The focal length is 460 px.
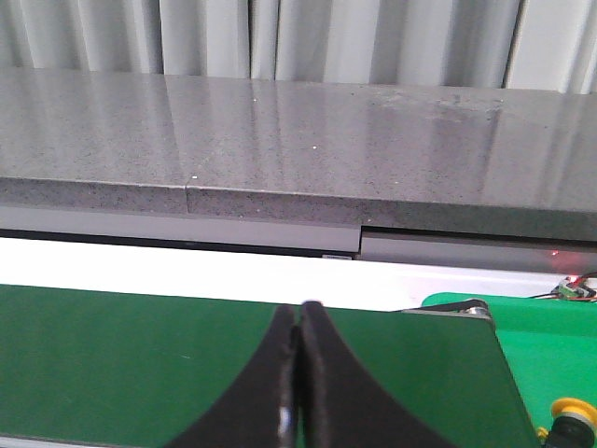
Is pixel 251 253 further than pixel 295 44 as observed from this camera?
No

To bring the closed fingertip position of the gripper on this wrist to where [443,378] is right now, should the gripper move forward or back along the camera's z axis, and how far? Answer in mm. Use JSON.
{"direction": "forward", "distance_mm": 229}

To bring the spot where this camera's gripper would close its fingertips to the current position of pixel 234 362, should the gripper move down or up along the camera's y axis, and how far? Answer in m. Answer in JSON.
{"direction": "down", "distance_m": 0.083}

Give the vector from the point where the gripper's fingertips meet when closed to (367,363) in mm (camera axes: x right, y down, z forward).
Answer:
(53, 84, 240)

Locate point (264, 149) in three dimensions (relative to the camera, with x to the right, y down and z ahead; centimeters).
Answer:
(-4.6, -9.4, 68.0)

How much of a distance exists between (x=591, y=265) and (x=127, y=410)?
1.827 feet

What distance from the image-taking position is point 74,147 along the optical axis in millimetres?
663

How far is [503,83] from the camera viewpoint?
107.7cm

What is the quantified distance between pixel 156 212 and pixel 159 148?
0.128m

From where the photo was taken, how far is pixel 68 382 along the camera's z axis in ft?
1.109

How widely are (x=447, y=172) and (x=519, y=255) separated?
0.139 m

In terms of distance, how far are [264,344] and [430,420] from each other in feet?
0.883

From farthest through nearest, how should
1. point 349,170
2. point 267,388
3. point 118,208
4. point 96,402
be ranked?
point 349,170
point 118,208
point 96,402
point 267,388

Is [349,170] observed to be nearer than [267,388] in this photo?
No

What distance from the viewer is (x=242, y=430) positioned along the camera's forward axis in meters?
0.064

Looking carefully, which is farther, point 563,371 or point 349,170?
point 349,170

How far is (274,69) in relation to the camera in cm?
104.7

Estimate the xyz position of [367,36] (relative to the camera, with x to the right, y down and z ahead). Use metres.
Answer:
(0.152, -0.374, 0.979)

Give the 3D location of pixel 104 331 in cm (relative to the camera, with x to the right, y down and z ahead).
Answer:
(-15.9, 9.8, 38.3)

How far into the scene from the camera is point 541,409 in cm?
40.5

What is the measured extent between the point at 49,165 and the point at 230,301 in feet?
1.159

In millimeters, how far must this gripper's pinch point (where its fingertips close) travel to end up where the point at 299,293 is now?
424

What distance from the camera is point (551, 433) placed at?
350 millimetres

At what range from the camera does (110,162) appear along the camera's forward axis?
0.618m

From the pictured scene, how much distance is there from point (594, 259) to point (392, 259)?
0.246 metres

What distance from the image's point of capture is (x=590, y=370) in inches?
17.43

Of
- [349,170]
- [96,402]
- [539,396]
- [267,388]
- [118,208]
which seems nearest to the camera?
[267,388]
